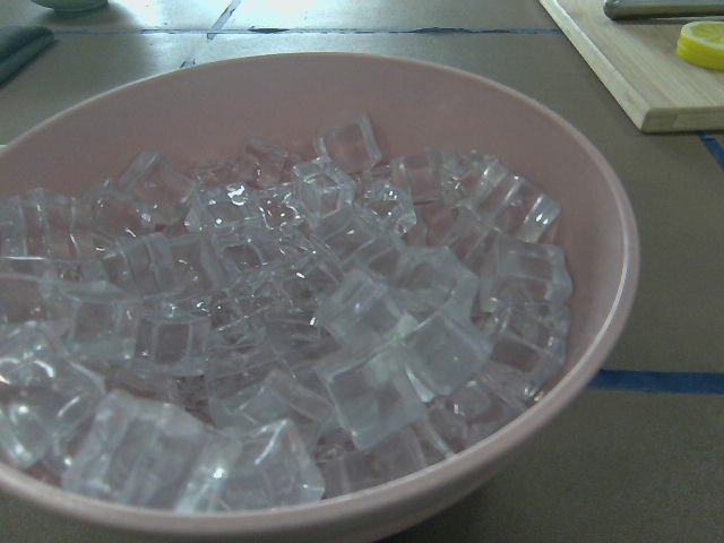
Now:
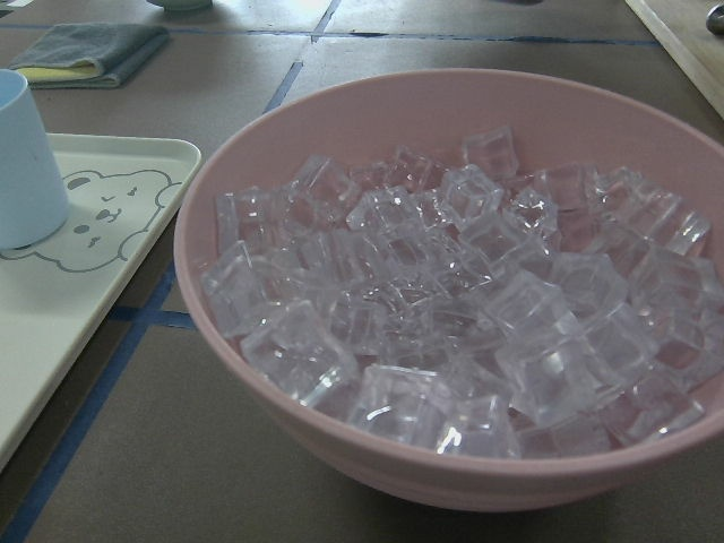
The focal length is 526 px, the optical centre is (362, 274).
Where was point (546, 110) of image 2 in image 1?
[401, 93]
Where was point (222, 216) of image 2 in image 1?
[3, 225]
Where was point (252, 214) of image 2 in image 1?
[40, 221]
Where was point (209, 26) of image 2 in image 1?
[100, 27]
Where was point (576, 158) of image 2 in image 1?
[436, 145]
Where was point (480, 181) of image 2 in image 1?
[334, 174]
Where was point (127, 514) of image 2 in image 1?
out of view
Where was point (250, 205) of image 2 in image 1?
[38, 211]
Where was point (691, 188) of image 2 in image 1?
[543, 170]
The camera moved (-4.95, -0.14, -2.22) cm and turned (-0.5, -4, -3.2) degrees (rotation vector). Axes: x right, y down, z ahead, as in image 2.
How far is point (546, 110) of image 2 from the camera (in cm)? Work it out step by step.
Match in image 1: (401, 93)
Lens distortion: small
Without the rotation = (401, 93) rotated by (0.5, 4, 3.2) degrees = (449, 90)
Parallax in x = 449 - 546 = -97 px
Pixels from centre = 449 - 362 = 87 px
Depth = (focal length × move right - pixels from centre × move ahead) / parallax = (526 × (-4.95) - 87 × (-2.22)) / (-97) = (-2603.7 - (-193.14)) / (-97) = -2410.56 / (-97) = 24.9 cm
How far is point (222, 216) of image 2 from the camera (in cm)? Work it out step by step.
Match in image 1: (3, 225)
Lens distortion: small
Without the rotation = (3, 225) rotated by (0.5, 4, 3.2) degrees = (57, 204)
Parallax in x = 57 - 222 = -165 px
Pixels from centre = 57 - 362 = -305 px
Depth = (focal length × move right - pixels from centre × move ahead) / parallax = (526 × (-4.95) - (-305) × (-2.22)) / (-165) = (-2603.7 - 677.1) / (-165) = -3280.8 / (-165) = 19.9 cm
